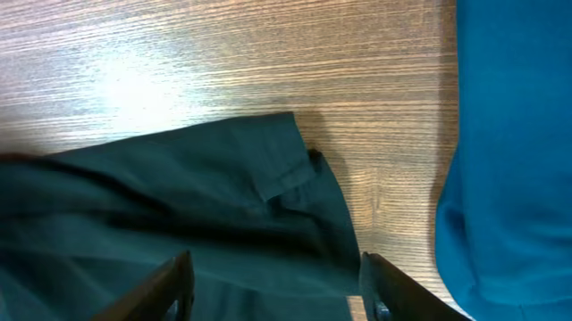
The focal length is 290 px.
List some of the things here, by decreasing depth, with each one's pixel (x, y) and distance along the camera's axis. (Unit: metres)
dark green cloth: [263, 218], 0.216 m
blue cloth: [504, 234], 0.162 m

